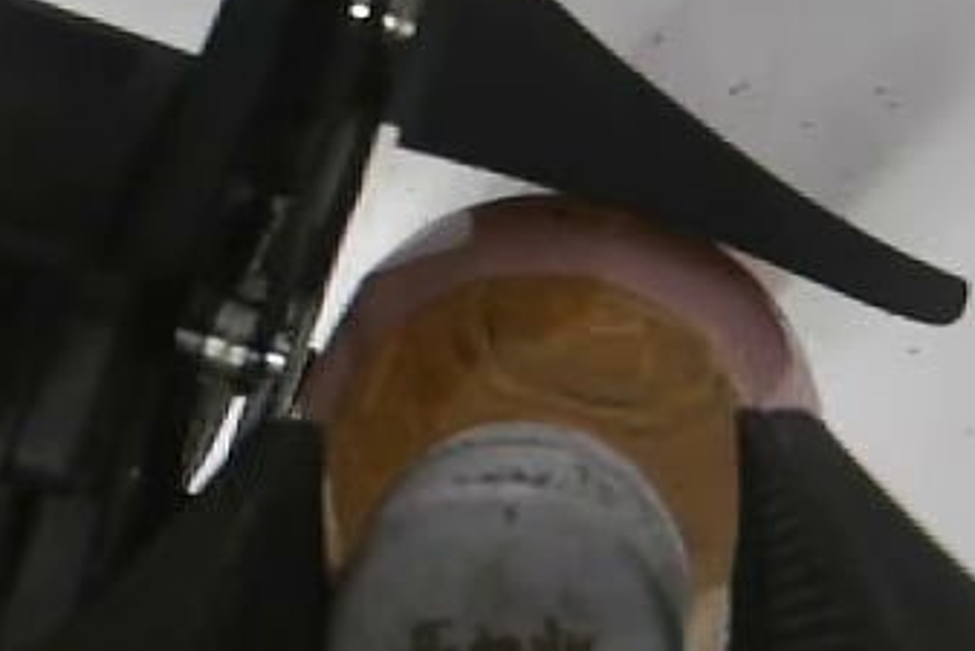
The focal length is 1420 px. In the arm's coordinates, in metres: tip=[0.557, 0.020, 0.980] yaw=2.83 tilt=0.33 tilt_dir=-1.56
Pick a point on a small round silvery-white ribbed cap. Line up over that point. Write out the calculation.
Small round silvery-white ribbed cap: pixel (516, 591)
Spot straight below the gripper: (537, 525)
Offset right in the image ≈ 0.000 m
Offset up in the image ≈ 0.000 m
Image right, in the arm's axes = (cos(yaw), sin(yaw)) = (cos(2.83), sin(2.83)) = (-0.952, 0.307)
Image up, in the arm's axes = (-sin(yaw), cos(yaw)) = (-0.307, -0.952)
Move = offset right · image right + offset up · image up = 0.000 · (-0.952, 0.307) + 0.000 · (-0.307, -0.952) = (0.000, 0.000) m
New position = tip + move = (0.557, 0.020) + (0.000, 0.000) = (0.557, 0.020) m
Distance to move = √(0.000² + 0.000²) = 0.000 m
Already lined up (within 0.02 m)? 0.000 < 0.02, so yes
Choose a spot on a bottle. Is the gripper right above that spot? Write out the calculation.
Bottle: pixel (528, 389)
Spot straight below the gripper: (537, 525)
Offset right in the image ≈ -0.003 m
Offset up in the image ≈ 0.006 m
Image right, in the arm's axes = (cos(yaw), sin(yaw)) = (cos(2.83), sin(2.83)) = (-0.952, 0.307)
Image up, in the arm's axes = (-sin(yaw), cos(yaw)) = (-0.307, -0.952)
Move = offset right · image right + offset up · image up = -0.003 · (-0.952, 0.307) + 0.006 · (-0.307, -0.952) = (0.001, -0.007) m
New position = tip + move = (0.557, 0.020) + (0.001, -0.007) = (0.558, 0.013) m
Distance to move = √(0.001² + (-0.007)²) = 0.007 m
Lined up (within 0.02 m)? 0.007 < 0.02, so yes
